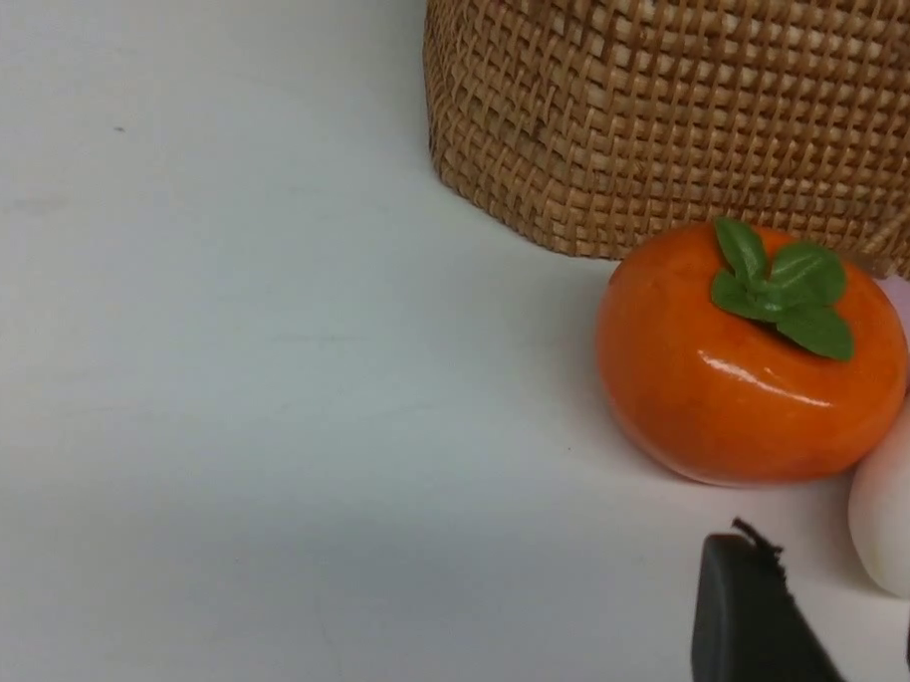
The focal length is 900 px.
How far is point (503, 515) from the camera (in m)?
0.24
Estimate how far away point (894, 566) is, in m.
0.23
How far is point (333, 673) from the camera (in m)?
0.20
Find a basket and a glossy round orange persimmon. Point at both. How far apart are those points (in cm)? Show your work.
Basket: pixel (883, 127), depth: about 30.2 cm
Glossy round orange persimmon: pixel (751, 411), depth: about 21.8 cm
Offset in the image plane: about 11.4 cm
Depth offset = 30.2 - 21.8 = 8.4 cm
Total distance = sqrt(offset in the image plane^2 + depth offset^2) = sqrt(11.4^2 + 8.4^2) = 14.2 cm
